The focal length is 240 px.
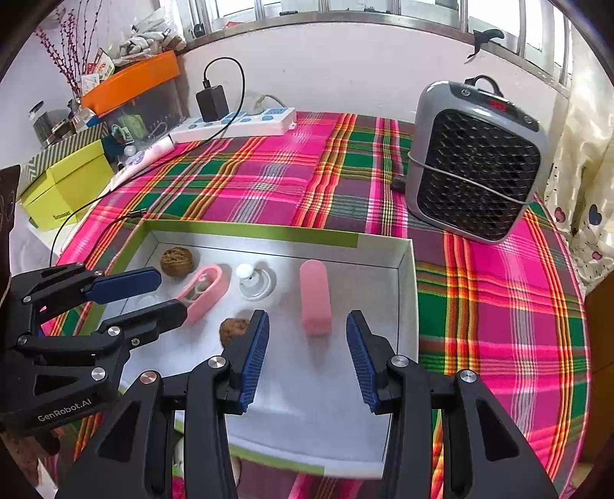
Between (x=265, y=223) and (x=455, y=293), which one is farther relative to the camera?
(x=265, y=223)

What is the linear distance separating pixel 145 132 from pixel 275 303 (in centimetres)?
53.8

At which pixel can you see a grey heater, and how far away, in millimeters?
(476, 161), 129 millimeters

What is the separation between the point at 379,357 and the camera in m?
0.081

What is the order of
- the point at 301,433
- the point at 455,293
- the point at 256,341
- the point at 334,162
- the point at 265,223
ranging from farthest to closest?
the point at 334,162 > the point at 265,223 > the point at 455,293 > the point at 301,433 > the point at 256,341

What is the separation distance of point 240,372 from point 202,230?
147mm

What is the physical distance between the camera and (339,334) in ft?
0.495

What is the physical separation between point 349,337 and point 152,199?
31.1cm

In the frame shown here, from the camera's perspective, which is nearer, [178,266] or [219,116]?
[178,266]

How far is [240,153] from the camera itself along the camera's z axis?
31.2 cm

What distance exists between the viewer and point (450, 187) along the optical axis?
0.156m

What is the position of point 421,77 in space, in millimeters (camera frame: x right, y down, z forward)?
(229, -352, 319)

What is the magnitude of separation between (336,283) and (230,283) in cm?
8.3

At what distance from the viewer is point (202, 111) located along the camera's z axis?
347mm

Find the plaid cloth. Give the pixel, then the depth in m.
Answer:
[269,177], 0.267 m

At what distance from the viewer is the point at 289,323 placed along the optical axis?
0.158 metres

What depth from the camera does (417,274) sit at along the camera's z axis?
173 millimetres

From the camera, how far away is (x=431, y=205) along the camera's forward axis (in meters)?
0.177

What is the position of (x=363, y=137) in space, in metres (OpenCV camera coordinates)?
(0.088, -0.183, 0.319)
